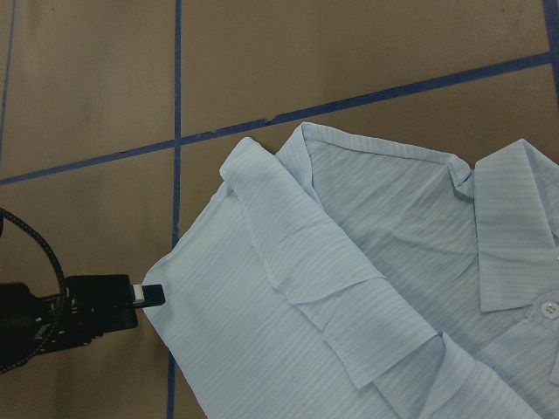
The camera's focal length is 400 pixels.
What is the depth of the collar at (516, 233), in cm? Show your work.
Physical size ≈ 12.7 cm
Edges: (516, 141), (516, 307)
Apparent size = 307 - 141 = 166 px
Depth = focal length × physical size / apparent size = 400 × 12.7 / 166 = 30.6 cm
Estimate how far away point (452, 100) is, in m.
0.352
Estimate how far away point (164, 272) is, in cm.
46.7
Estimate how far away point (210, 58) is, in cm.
49.1
